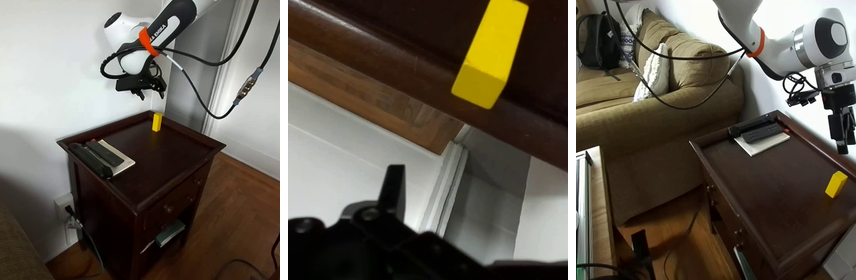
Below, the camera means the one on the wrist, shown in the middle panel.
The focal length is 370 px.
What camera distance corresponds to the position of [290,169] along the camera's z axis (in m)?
1.35

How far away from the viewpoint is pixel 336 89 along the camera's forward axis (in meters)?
1.50

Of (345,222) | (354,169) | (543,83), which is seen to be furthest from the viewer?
(354,169)

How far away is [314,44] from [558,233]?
12.02 inches

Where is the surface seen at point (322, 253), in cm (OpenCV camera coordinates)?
(-3.0, 3.2, 10.5)

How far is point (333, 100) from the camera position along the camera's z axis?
156.1 centimetres

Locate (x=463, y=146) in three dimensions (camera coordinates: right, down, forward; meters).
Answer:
(0.145, 0.026, 1.505)

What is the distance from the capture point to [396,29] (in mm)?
306

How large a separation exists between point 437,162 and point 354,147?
1.156 ft

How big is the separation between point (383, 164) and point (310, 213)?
350 millimetres

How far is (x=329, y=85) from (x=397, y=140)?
35.7 centimetres

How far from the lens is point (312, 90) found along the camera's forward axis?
5.077 feet

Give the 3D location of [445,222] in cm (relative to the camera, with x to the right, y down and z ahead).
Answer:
(6.2, 29.5, 132.4)

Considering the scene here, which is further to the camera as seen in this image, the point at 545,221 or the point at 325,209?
the point at 325,209

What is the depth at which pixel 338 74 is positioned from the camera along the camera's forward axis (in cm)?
142.6

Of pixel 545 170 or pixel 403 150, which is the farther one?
pixel 403 150

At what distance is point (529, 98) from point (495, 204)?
136.4 cm

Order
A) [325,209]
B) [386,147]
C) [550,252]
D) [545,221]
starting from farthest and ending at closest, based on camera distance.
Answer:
[386,147]
[325,209]
[545,221]
[550,252]

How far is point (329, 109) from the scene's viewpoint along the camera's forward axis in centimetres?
155.4

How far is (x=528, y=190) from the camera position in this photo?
0.51 m

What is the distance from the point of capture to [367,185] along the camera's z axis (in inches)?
55.47

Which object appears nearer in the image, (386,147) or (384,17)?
(384,17)

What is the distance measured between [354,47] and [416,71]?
0.180 ft
